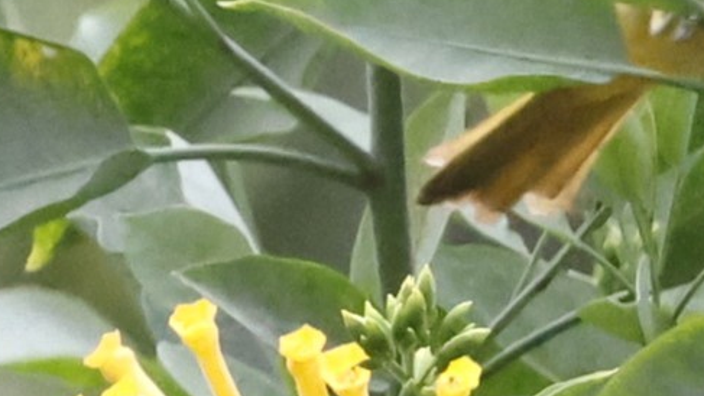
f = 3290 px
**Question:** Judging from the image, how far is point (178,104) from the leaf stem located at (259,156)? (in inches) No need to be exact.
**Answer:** 2 inches

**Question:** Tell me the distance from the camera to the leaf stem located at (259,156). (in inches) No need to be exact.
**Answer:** 28 inches

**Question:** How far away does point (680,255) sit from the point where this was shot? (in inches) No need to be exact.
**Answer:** 29 inches

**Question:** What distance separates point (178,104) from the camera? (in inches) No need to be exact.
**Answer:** 30 inches

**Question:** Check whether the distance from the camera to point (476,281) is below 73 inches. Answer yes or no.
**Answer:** yes

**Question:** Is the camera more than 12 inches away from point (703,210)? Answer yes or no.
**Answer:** yes

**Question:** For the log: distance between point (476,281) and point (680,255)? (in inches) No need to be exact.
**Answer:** 2 inches

